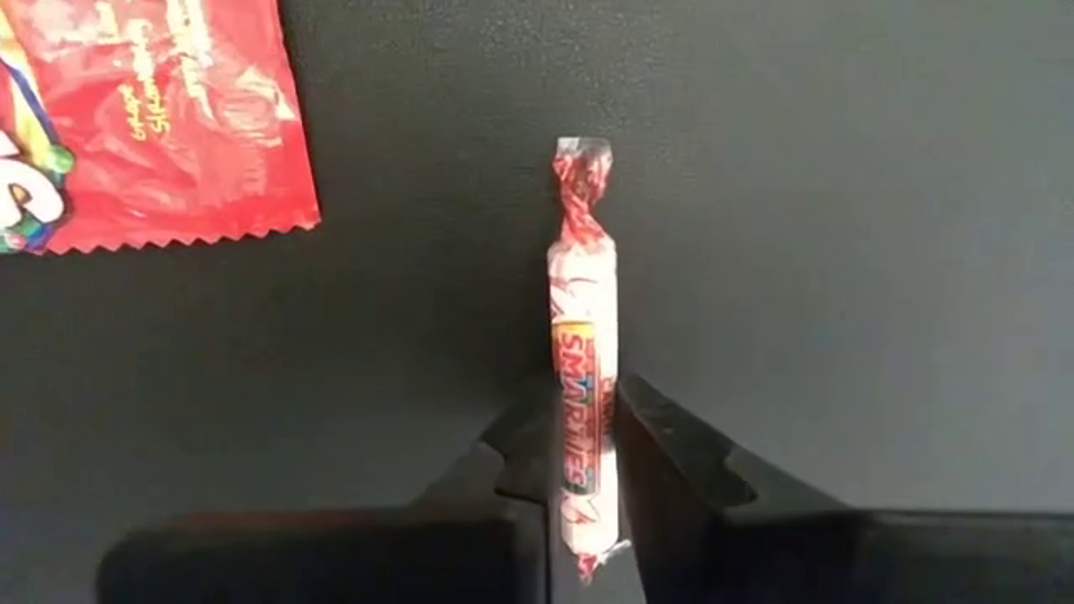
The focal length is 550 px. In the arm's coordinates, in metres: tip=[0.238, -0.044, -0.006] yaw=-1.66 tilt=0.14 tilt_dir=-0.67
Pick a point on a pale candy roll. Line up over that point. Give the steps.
Pale candy roll: at (581, 395)
Spot straight below the gripper: (596, 396)
Gap right in the image ≈ -0.005 m
Gap up in the image ≈ 0.006 m
Image right, in the arm's axes = (cos(yaw), sin(yaw)) = (cos(-1.66), sin(-1.66)) = (-0.089, -0.996)
Image up, in the arm's axes = (-sin(yaw), cos(yaw)) = (0.996, -0.089)
Move = gap right × image right + gap up × image up = -0.005 × (-0.089, -0.996) + 0.006 × (0.996, -0.089) = (0.006, 0.004) m
New position = tip + move = (0.238, -0.044) + (0.006, 0.004) = (0.244, -0.040) m
Length of the move = √(0.006² + 0.004²) = 0.007 m
Already lined up (within 0.02 m)? 0.007 < 0.02, so yes
